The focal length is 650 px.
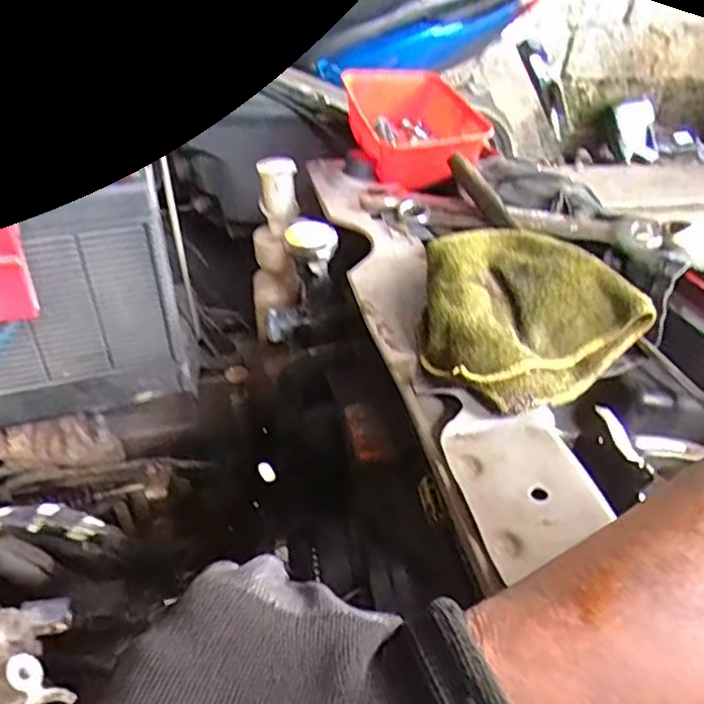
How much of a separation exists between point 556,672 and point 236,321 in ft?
2.25

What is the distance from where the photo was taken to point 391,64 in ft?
6.31

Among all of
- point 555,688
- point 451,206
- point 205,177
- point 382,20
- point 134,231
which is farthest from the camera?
point 382,20

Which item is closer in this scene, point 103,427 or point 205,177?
point 103,427

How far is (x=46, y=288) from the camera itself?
496mm

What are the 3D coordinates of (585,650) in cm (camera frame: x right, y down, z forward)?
(5.5, 7.1, 15.4)

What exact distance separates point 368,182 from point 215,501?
0.37 m

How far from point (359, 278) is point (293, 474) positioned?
0.681 ft

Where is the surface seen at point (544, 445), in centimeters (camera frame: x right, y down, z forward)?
(9.8, 4.7, 33.0)

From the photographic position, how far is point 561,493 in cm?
30.3

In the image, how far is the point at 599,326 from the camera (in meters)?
0.38

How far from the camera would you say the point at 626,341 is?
1.240 ft

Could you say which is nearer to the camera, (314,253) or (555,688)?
(555,688)

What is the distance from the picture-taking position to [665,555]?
167 mm

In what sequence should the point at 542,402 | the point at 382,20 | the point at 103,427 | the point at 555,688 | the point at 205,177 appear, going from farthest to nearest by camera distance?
1. the point at 382,20
2. the point at 205,177
3. the point at 103,427
4. the point at 542,402
5. the point at 555,688

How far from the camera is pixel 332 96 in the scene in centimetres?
77.1

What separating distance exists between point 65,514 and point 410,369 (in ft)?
0.82

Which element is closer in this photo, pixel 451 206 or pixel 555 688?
pixel 555 688

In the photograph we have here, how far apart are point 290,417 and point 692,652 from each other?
417 mm

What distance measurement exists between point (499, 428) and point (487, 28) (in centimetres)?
187.6

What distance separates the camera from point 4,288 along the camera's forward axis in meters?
0.43

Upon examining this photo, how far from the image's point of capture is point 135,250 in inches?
19.62

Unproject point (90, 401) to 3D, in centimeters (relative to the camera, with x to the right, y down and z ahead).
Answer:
(-22.6, 4.2, 56.3)
